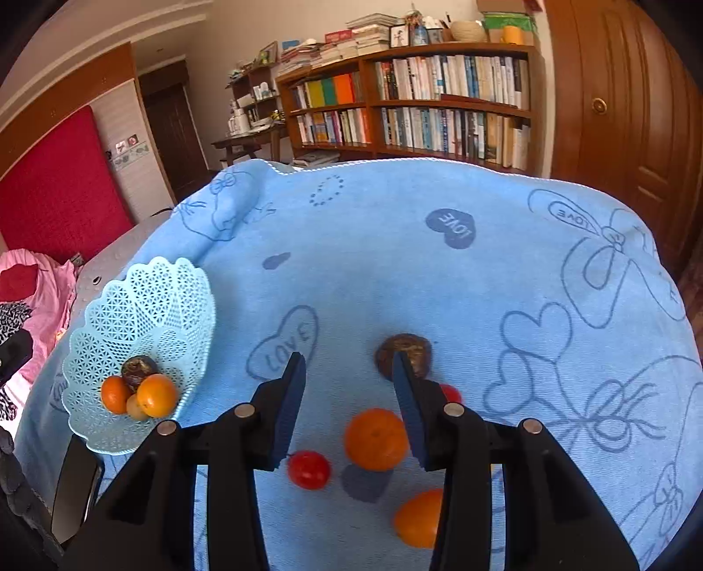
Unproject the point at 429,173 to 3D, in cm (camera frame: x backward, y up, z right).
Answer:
(-38.5, 18.1, 12.5)

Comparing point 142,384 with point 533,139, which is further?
point 533,139

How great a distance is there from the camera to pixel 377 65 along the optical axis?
100.4 cm

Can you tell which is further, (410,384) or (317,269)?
(317,269)

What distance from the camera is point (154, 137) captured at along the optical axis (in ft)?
11.646

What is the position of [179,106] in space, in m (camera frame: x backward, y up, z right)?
(-3.667, 3.636, -3.402)

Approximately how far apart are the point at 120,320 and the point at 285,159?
2.095 metres

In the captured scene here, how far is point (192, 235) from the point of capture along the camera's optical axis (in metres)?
0.326

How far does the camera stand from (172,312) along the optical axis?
26.0cm

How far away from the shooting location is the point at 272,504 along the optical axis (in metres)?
0.132

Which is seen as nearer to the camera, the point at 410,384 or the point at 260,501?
the point at 410,384

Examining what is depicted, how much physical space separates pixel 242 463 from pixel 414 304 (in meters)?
0.203

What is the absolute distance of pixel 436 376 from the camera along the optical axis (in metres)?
0.185

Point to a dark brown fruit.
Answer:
(411,351)

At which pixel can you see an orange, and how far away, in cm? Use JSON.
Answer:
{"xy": [376, 439], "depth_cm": 13.6}

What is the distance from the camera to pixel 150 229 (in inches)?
63.84

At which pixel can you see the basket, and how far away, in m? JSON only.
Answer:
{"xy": [145, 307], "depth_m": 0.257}

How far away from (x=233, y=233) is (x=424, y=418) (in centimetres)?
37.6

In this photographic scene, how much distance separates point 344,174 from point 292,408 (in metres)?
0.412

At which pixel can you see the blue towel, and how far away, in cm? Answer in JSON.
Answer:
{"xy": [439, 272], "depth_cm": 25.7}

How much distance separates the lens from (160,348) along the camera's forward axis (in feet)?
0.772

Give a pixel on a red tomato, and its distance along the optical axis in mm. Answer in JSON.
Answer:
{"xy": [308, 469], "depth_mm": 134}
